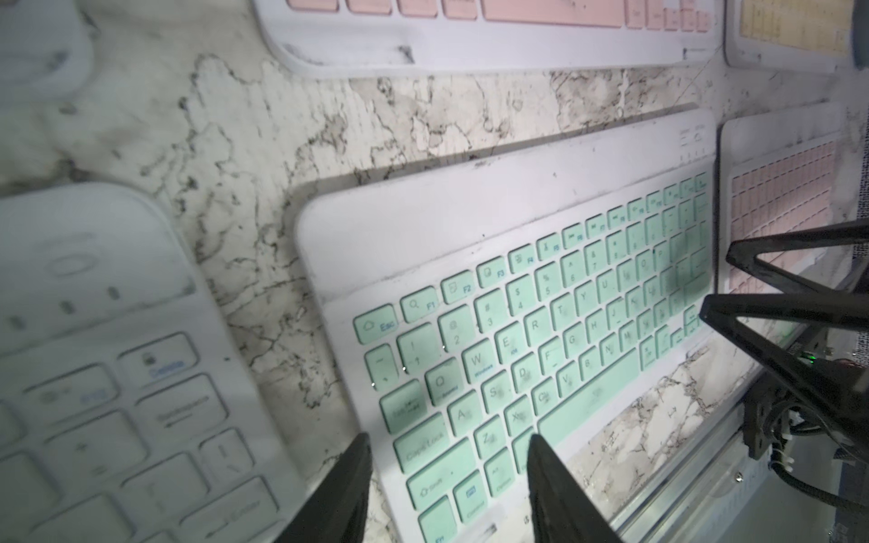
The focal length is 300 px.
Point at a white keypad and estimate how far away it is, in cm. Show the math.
Pixel: (227, 459)
Opposite edges: (215, 436), (237, 477)
Apparent span = √((237 - 215)² + (477 - 436)²) = 47 px
Physical span ≈ 1.4 cm
Depth = focal length · physical span / apparent span = 300 · 1.4 / 47 = 8.9 cm
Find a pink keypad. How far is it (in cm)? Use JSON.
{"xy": [780, 197], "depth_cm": 26.1}
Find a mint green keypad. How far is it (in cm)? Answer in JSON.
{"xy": [511, 342], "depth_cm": 13.4}
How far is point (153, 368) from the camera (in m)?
0.078
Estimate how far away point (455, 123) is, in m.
0.111
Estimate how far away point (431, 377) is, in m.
0.117
